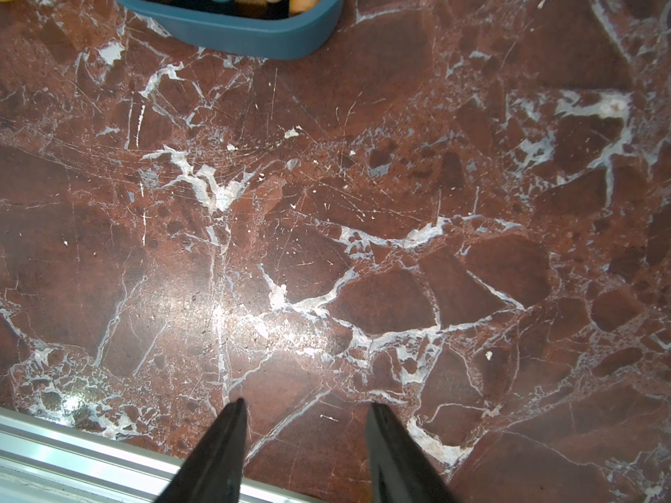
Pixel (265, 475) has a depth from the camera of 27.4 centimetres.
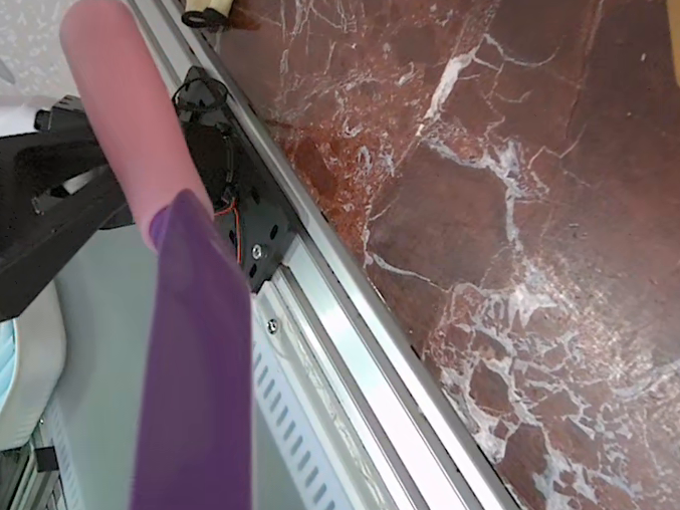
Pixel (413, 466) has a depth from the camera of 38.5 centimetres.
